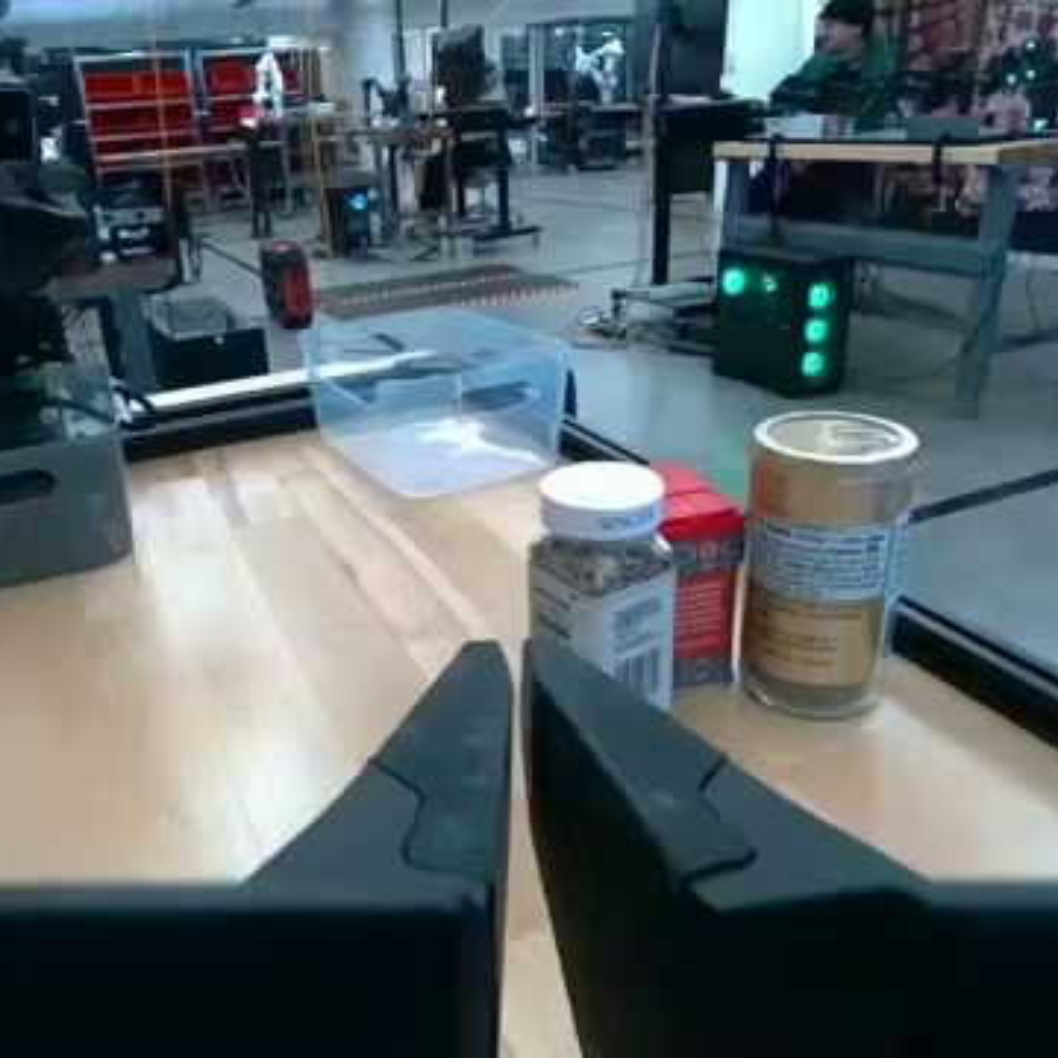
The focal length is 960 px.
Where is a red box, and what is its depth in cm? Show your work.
Position in the image: (703, 527)
Opposite edges: (696, 470), (716, 684)
Apparent size = √((716 - 696)² + (684 - 470)²) = 215 px
True size ≈ 9.0 cm
Distance = focal length × true size / apparent size = 960 × 9.0 / 215 = 40.2 cm
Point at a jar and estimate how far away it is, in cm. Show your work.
Position in the image: (601, 559)
Opposite edges: (530, 584), (674, 584)
Apparent size = 674 - 530 = 144 px
True size ≈ 5.1 cm
Distance = focal length × true size / apparent size = 960 × 5.1 / 144 = 34.0 cm
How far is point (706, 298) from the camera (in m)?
4.309
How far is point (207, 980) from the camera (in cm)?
3.6
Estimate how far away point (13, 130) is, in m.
0.538
